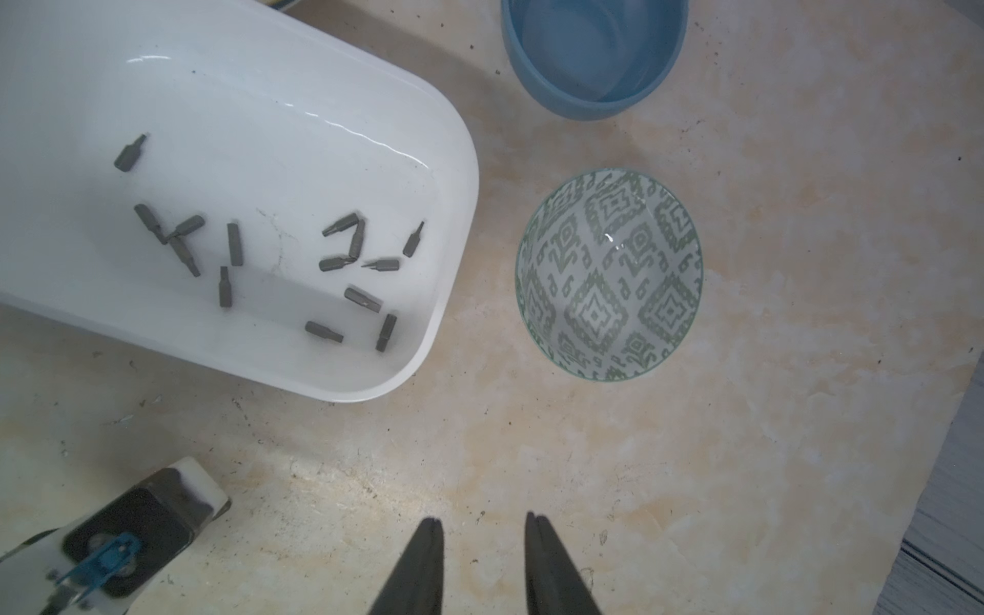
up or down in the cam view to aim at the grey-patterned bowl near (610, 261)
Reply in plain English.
For the fingers to point right at the grey-patterned bowl near (610, 261), the wrist-cam view says move up.
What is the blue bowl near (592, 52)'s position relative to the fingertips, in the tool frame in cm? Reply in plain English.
My fingers reach the blue bowl near (592, 52) once I move 6.9 centimetres right, 13.8 centimetres up and 23.9 centimetres forward.
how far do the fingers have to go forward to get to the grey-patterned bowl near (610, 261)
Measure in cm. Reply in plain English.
To be level with the grey-patterned bowl near (610, 261), the gripper must still advance 18.1 centimetres.
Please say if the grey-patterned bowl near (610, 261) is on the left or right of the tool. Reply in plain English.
Relative to my fingers, the grey-patterned bowl near (610, 261) is on my right.
